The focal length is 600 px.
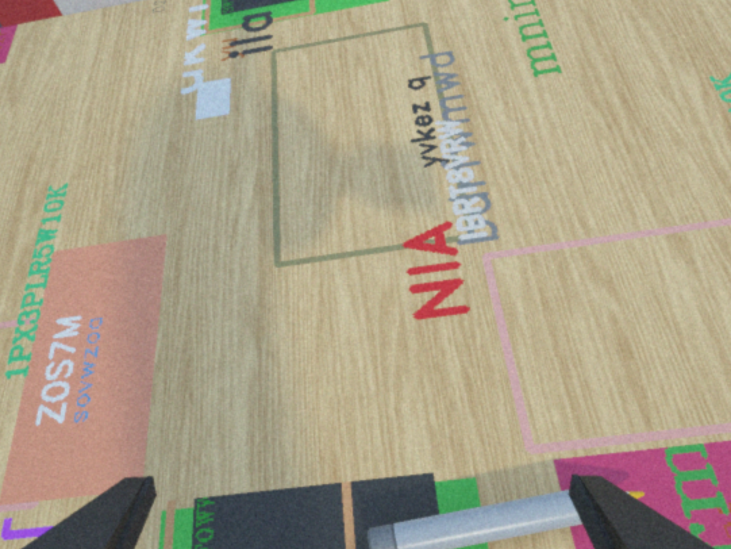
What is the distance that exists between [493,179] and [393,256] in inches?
2.63

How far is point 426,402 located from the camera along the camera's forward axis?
9.91 inches

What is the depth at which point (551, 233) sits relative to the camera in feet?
0.94

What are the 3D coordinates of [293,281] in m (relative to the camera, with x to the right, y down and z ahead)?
(-0.035, 0.004, 0.291)

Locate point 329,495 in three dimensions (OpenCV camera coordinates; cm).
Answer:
(-1.5, 8.8, 23.6)

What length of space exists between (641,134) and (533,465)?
181 millimetres

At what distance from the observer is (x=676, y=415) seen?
23.7 cm

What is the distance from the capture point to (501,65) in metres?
0.35

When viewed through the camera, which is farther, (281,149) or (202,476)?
(281,149)

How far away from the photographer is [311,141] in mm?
339

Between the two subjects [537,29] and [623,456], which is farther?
[537,29]

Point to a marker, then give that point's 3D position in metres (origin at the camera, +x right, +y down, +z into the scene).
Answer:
(474,526), at (0.039, 0.090, 0.213)

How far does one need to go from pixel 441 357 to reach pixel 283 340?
0.07 metres

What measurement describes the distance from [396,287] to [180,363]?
107mm

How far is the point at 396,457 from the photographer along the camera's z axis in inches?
9.49

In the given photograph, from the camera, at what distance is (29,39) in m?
0.43

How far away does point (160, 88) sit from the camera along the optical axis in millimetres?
380
